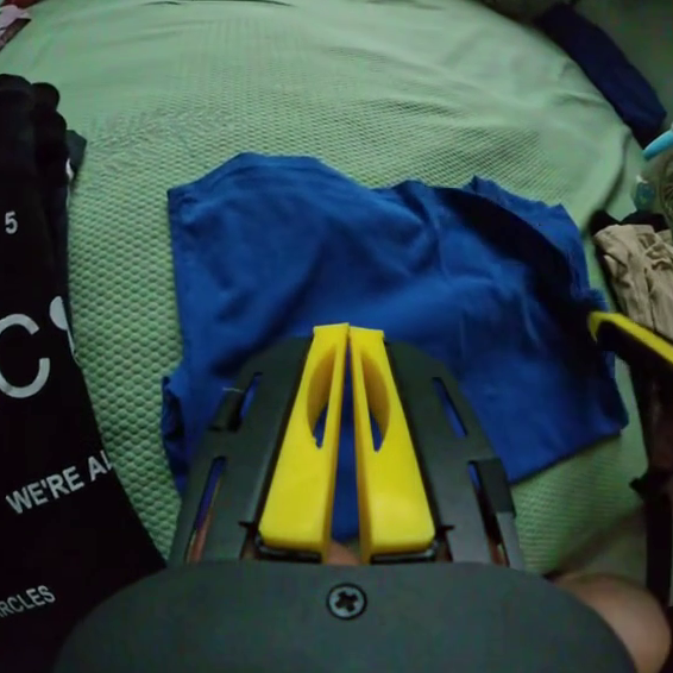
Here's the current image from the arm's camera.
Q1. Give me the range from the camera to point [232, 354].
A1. 266mm

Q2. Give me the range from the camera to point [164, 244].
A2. 290mm

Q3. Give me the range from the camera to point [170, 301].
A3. 278mm

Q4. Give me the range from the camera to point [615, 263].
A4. 439mm

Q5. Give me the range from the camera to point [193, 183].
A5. 314mm

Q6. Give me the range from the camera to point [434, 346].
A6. 318mm

